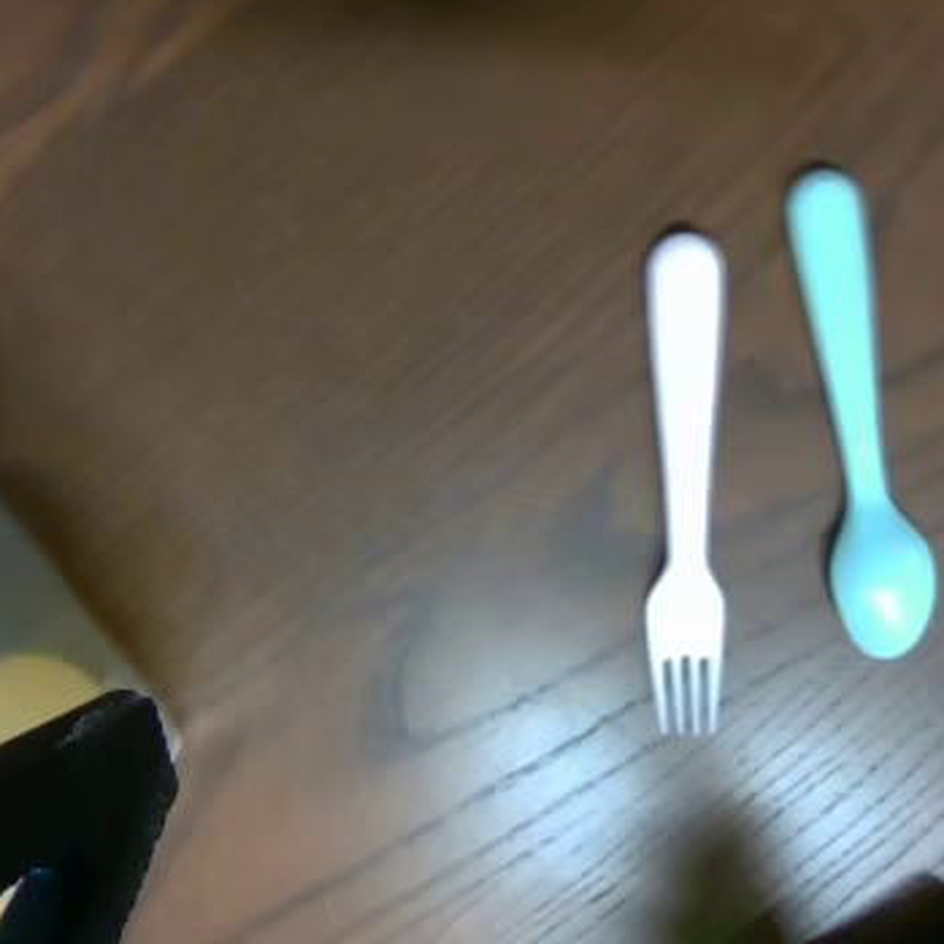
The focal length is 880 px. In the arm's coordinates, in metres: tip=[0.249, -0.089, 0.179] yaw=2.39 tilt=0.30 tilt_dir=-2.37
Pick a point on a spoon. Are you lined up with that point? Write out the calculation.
Spoon: pixel (880, 563)
Spot straight below the gripper: (567, 485)
Error right in the image: about 0.101 m
Error up in the image: about -0.023 m
Image right, in the arm's axes = (cos(yaw), sin(yaw)) = (cos(2.39), sin(2.39)) = (-0.731, 0.683)
Image up, in the arm's axes = (-sin(yaw), cos(yaw)) = (-0.683, -0.731)
Move = error right * image right + error up * image up = 0.101 * (-0.731, 0.683) + (-0.023) * (-0.683, -0.731) = (-0.058, 0.086) m
Goal = tip + move = (0.249, -0.089) + (-0.058, 0.086) = (0.191, -0.003) m
Length of the move = sqrt((-0.058)^2 + 0.086^2) = 0.104 m
Lined up (within 0.02 m)? 0.104 >= 0.02, so no
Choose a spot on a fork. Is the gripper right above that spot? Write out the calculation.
Fork: pixel (685, 266)
Spot straight below the gripper: (567, 485)
Error right in the image: about 0.036 m
Error up in the image: about 0.070 m
Image right, in the arm's axes = (cos(yaw), sin(yaw)) = (cos(2.39), sin(2.39)) = (-0.731, 0.683)
Image up, in the arm's axes = (-sin(yaw), cos(yaw)) = (-0.683, -0.731)
Move = error right * image right + error up * image up = 0.036 * (-0.731, 0.683) + 0.070 * (-0.683, -0.731) = (-0.074, -0.027) m
Goal = tip + move = (0.249, -0.089) + (-0.074, -0.027) = (0.175, -0.116) m
Length of the move = sqrt((-0.074)^2 + (-0.027)^2) = 0.079 m
Lined up (within 0.02 m)? 0.079 >= 0.02, so no
